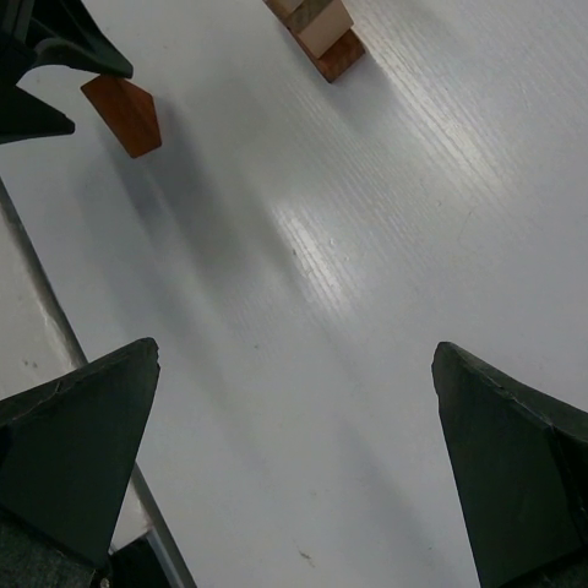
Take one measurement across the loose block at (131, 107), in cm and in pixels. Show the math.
Actual size ≈ 3.8 cm
Edges: (108, 125), (149, 95)
Apparent size = √((149 − 108)² + (125 − 95)²) = 51 px
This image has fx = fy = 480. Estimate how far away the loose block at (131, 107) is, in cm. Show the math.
Depth = focal length × actual size ÷ apparent size = 480 × 3.8 ÷ 51 = 35.8 cm
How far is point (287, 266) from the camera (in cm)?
31.6
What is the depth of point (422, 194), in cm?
28.3
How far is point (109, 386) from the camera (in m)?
0.115
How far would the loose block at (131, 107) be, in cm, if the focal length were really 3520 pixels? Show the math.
Depth = focal length × actual size ÷ apparent size = 3520 × 3.8 ÷ 51 = 262.3 cm
